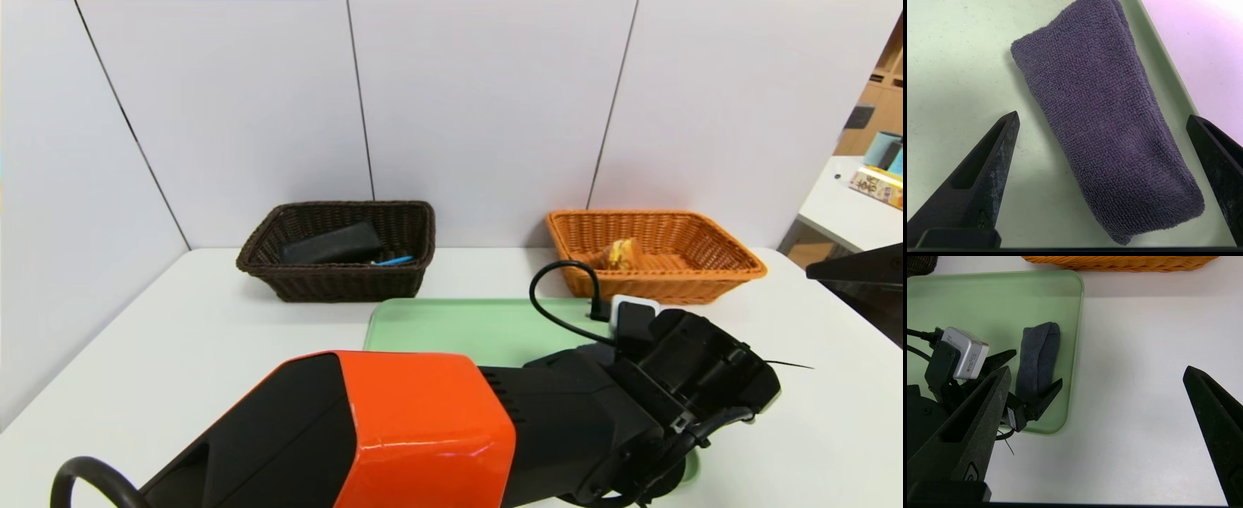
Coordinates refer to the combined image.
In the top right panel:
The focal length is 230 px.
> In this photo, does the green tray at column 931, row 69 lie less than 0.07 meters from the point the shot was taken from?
no
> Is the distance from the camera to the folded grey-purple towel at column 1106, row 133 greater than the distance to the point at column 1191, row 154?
no
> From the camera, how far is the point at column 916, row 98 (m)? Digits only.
0.137
